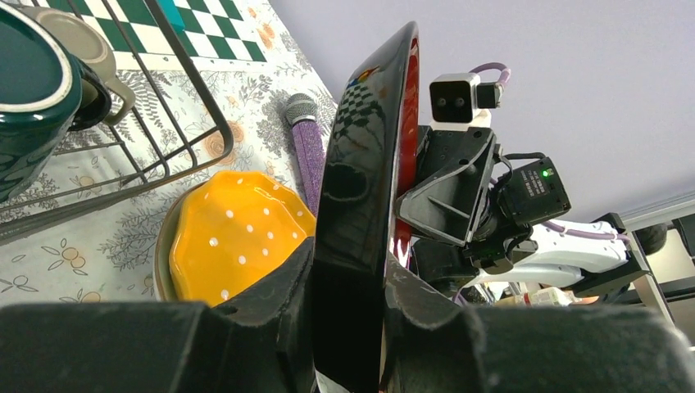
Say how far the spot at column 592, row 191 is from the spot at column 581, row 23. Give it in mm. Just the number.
333

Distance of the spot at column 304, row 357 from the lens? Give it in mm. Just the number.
93

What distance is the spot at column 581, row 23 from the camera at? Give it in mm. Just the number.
591

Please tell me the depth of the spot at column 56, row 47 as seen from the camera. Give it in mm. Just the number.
187

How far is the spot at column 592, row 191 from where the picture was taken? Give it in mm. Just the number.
724

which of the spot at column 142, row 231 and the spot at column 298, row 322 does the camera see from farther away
spot at column 142, row 231

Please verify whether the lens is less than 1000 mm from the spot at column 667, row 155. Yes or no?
Yes.

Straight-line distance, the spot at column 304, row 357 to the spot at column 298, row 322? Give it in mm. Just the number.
18

